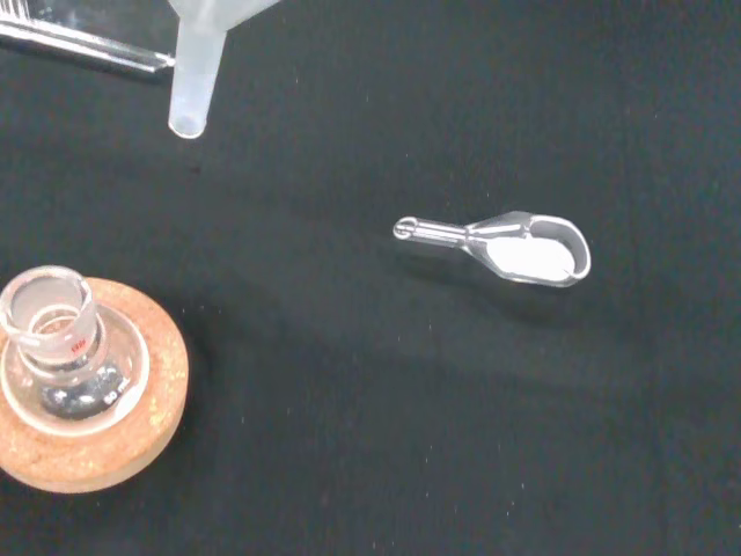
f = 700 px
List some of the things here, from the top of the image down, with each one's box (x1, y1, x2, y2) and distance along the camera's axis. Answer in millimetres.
- glass weighing scoop: [0, 0, 175, 74], 365 mm
- glass weighing scoop: [394, 211, 590, 287], 371 mm
- white powder: [486, 237, 575, 281], 377 mm
- round-bottom glass flask: [0, 266, 149, 437], 234 mm

